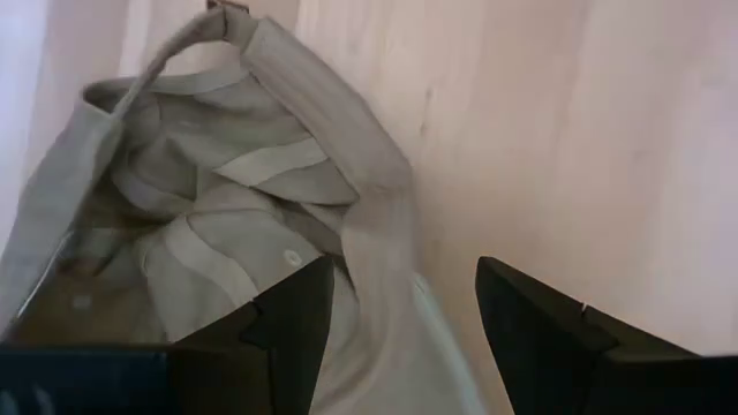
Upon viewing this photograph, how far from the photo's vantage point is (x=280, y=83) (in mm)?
184

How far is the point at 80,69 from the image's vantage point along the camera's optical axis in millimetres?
209

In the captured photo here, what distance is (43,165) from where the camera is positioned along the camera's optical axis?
0.499 feet

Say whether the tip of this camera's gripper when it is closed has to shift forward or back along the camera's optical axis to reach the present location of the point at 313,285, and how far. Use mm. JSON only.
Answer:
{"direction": "back", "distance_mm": 26}

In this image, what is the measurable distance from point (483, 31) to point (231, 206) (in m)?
0.152

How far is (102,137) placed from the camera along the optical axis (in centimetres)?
15.4

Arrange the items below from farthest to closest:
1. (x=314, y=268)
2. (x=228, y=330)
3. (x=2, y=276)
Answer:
(x=2, y=276)
(x=314, y=268)
(x=228, y=330)

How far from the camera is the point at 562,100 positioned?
0.182m

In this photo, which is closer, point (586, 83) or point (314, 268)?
point (314, 268)

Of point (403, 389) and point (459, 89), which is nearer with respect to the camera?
point (403, 389)

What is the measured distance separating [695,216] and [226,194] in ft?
0.737

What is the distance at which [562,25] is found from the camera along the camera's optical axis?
18.2 centimetres

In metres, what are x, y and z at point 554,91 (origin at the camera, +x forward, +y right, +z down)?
(0.182, 0.089, -0.059)

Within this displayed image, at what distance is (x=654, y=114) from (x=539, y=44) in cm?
6.4

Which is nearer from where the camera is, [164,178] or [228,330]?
[228,330]

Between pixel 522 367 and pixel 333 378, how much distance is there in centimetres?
11.0

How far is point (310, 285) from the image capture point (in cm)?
8.4

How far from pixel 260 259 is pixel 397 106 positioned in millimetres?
102

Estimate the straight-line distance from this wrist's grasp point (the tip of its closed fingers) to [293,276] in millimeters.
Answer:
36

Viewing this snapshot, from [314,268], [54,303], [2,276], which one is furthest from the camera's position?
[54,303]

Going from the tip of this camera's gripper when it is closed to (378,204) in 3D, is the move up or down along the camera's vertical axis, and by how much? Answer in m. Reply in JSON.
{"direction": "up", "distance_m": 0.022}

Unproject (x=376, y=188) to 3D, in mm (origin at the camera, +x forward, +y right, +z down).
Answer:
(177, 2, -11)

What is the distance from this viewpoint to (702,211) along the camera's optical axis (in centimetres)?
17.5

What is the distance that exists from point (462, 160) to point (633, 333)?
13.1 cm

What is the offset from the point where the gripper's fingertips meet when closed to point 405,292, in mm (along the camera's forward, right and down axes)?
(46, 4, 15)

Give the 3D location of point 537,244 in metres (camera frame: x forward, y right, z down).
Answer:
(0.182, 0.081, 0.016)

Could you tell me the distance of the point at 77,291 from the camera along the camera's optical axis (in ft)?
0.575
